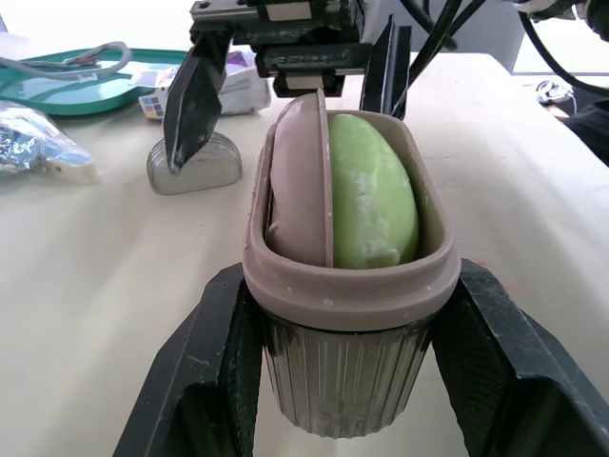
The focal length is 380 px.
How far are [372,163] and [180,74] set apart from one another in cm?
13.9

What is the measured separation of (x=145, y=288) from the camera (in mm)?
197

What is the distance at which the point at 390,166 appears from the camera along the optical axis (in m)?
0.074

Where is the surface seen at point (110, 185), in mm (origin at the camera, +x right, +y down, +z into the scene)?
(-146, -33, 274)

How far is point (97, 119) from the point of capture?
0.361 meters

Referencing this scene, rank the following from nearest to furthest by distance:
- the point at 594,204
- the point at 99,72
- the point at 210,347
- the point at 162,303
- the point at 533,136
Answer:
the point at 210,347, the point at 162,303, the point at 594,204, the point at 533,136, the point at 99,72

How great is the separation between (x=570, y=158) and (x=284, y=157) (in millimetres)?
317

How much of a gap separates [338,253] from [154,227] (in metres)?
0.201

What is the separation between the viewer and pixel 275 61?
17.2cm

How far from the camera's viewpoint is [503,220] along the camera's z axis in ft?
0.789

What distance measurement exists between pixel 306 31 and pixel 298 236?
0.126 m

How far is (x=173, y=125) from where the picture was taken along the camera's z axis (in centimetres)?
16.9

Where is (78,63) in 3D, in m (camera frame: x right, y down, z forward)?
(-0.278, -0.201, 0.446)

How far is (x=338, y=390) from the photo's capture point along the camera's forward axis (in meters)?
0.077

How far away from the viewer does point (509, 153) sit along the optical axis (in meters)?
0.309

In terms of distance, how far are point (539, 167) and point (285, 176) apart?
290mm

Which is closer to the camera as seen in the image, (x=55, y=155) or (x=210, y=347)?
(x=210, y=347)

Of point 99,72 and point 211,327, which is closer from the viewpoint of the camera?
point 211,327

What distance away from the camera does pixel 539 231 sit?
0.756 feet

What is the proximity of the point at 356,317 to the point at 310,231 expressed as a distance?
0.017m

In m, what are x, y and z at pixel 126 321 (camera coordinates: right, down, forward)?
(-0.089, 0.045, 0.181)

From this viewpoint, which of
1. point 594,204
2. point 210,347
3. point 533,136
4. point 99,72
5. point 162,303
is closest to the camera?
point 210,347

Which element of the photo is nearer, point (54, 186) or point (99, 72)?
point (54, 186)
